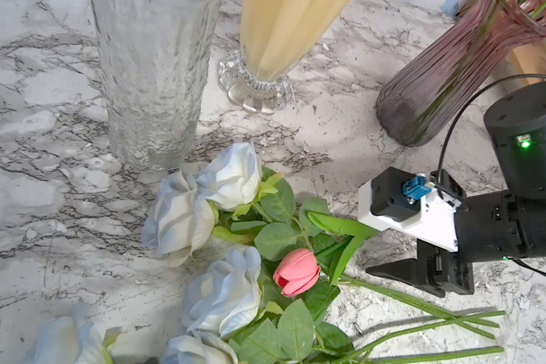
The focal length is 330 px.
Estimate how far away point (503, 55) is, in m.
0.362
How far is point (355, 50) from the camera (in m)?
0.536
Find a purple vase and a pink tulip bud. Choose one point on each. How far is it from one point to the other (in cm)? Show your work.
Purple vase: pixel (433, 87), depth ≈ 39.5 cm
Pink tulip bud: pixel (298, 270), depth ≈ 28.6 cm
Difference across the image ≈ 23.8 cm
Depth difference = 39.5 - 28.6 = 10.9 cm
Total distance = √(difference across the image² + depth difference²) = √(23.8² + 10.9²) = 26.2 cm
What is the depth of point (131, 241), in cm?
29.6
